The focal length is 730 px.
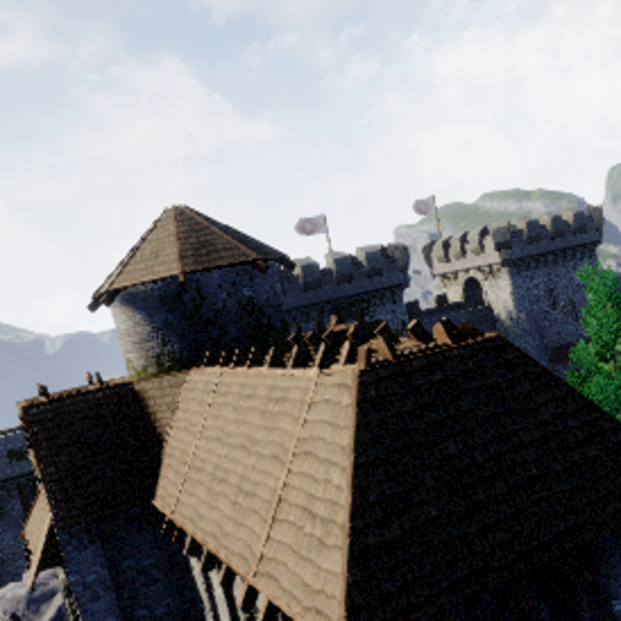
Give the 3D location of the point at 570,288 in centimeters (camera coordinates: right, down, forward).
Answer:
(2196, -145, 6040)

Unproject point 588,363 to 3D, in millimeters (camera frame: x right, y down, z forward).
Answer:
(6206, 1270, 15763)

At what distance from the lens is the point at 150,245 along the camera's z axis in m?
22.9

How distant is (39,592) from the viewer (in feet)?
87.5

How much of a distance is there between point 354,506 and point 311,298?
40305mm

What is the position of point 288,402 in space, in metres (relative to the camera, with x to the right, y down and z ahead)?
(-0.38, 1.82, 13.64)

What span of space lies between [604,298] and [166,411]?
1233 cm

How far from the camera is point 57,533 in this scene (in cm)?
1916

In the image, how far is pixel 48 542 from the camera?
19644mm

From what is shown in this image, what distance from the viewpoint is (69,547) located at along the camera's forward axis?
1921 centimetres

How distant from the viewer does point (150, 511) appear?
801 inches

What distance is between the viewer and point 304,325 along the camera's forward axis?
5052cm

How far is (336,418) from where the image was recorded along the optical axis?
457 inches

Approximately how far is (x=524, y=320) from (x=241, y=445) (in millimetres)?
46877

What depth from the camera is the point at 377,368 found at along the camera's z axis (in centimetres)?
1177
